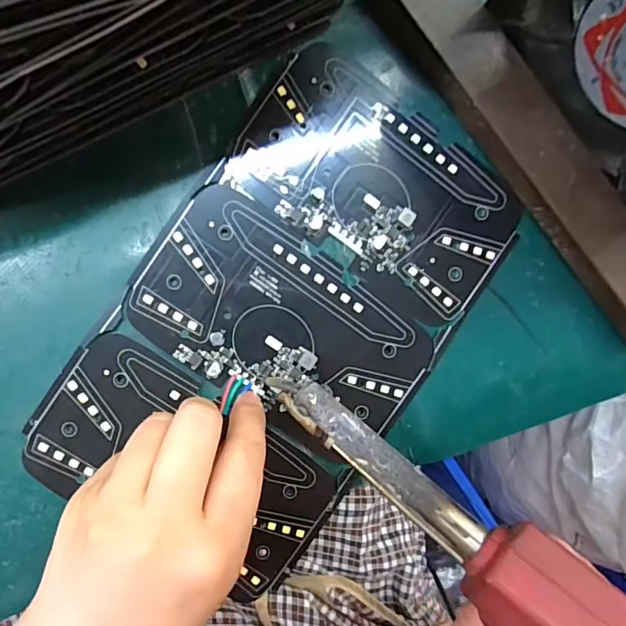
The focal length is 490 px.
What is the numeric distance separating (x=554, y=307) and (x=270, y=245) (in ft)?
0.47

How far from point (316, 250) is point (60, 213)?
114mm

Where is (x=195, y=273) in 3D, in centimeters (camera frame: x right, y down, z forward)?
(-5.3, -1.7, 21.5)

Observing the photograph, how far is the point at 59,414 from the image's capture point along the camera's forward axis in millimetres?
201

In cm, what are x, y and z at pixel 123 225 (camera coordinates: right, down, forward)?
(-8.4, -3.8, 21.2)

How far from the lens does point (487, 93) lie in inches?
9.17

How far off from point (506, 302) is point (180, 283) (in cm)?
15.6

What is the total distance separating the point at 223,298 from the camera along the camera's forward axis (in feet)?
0.71

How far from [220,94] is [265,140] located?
0.03 metres

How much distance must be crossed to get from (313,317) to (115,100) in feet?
0.40

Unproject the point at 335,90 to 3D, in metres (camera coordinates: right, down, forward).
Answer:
(0.009, -0.099, 0.234)

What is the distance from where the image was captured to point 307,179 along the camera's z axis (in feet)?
0.75

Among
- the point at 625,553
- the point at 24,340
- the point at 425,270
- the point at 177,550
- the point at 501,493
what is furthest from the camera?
the point at 501,493

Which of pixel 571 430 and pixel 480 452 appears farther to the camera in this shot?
pixel 480 452

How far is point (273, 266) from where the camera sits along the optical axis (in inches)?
8.70

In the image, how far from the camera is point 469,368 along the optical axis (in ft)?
0.80

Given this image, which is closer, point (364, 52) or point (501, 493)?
point (364, 52)

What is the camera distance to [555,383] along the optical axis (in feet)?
0.82

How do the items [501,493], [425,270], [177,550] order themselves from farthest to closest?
1. [501,493]
2. [425,270]
3. [177,550]

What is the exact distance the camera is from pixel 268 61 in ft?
0.76

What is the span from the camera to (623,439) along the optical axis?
59.8cm

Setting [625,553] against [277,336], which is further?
[625,553]

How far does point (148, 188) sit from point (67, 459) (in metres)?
0.13
